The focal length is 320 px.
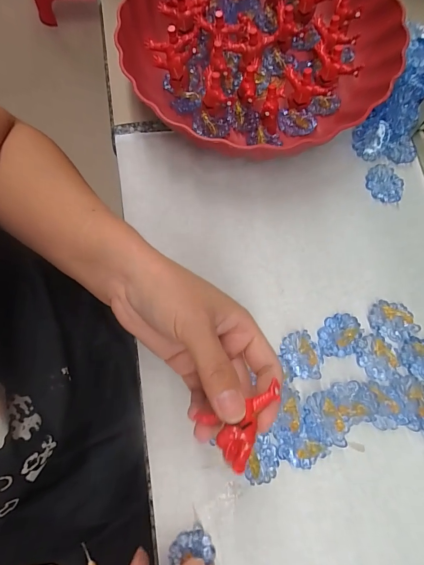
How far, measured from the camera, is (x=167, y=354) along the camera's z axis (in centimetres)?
21.5

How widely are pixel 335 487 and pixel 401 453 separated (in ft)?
0.182

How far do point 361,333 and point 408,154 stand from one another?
17.6 centimetres

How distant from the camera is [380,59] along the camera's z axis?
28.1 centimetres

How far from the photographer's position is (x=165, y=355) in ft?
0.709

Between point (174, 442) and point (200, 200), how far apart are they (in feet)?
0.652

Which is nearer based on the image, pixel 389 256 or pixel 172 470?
pixel 172 470

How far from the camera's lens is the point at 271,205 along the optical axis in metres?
0.284

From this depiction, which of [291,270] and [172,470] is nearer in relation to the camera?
[172,470]

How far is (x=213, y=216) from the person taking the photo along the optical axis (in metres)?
0.279

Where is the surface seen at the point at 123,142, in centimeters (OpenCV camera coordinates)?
(-8.4, -13.3, 30.1)

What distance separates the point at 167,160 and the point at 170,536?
0.300 metres

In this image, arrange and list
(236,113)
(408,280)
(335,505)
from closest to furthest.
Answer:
(335,505), (408,280), (236,113)

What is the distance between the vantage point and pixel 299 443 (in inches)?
9.13

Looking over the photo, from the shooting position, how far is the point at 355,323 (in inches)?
10.04

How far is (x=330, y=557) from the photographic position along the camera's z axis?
219 millimetres

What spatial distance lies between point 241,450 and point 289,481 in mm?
106

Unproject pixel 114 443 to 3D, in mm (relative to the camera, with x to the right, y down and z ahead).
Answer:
(-100, 166, 326)

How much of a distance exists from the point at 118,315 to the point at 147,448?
0.361 ft

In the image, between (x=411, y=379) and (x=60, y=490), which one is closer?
(x=411, y=379)

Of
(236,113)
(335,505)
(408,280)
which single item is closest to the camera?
(335,505)

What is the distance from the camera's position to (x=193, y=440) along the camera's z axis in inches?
9.45

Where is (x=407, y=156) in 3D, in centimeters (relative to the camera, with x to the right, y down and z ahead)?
(18.1, -11.6, 29.4)
